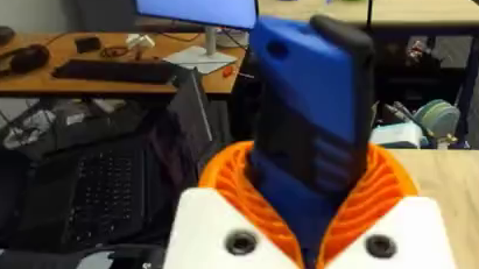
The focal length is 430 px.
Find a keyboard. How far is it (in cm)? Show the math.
Location: (142, 72)
Endpoints: (54, 70), (178, 73)
Span in pixels = sqrt((178 - 54)**2 + (73 - 70)**2) = 124 px
Real span ~ 44.2 cm
Depth = focal length * real span / span in pixels = 430 * 44.2 / 124 = 153.3 cm
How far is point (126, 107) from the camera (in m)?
2.620
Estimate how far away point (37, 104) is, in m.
2.552
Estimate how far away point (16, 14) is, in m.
2.423
